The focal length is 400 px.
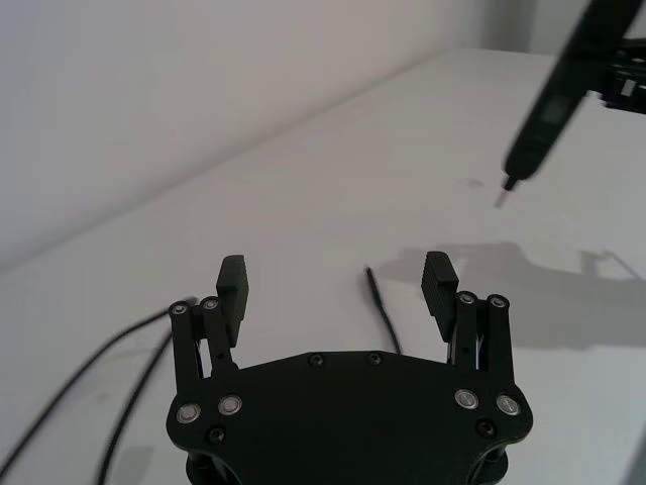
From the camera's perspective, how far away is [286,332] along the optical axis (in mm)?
360

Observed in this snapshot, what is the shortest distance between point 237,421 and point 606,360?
0.931 ft

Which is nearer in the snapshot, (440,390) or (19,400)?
(440,390)

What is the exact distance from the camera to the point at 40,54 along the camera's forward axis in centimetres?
43.6

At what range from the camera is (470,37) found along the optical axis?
106.1 centimetres

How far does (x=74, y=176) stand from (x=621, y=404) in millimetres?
591

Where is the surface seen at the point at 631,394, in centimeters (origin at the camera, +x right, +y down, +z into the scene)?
(19.9, 9.7, 25.3)

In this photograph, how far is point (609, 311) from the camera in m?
0.303

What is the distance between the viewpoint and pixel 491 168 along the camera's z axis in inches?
19.63

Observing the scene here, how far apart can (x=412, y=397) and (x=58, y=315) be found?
17.95 inches

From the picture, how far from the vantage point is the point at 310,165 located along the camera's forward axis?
0.607 m

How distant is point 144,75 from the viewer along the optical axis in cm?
52.3

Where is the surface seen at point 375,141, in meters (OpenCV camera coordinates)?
(0.085, -0.161, 0.624)

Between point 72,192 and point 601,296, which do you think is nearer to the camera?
point 601,296

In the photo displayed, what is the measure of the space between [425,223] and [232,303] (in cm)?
32.2

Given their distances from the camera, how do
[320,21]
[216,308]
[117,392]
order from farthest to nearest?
[320,21]
[117,392]
[216,308]

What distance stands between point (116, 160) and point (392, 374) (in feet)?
1.744

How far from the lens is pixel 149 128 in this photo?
547mm

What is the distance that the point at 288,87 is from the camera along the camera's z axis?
27.46 inches

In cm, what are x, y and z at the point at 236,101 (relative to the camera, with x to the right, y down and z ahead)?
(-13.7, -22.9, 63.5)

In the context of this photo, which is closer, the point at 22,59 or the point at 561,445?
the point at 561,445

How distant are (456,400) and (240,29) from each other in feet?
2.103

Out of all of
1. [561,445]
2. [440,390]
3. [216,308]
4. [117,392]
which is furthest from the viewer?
[117,392]
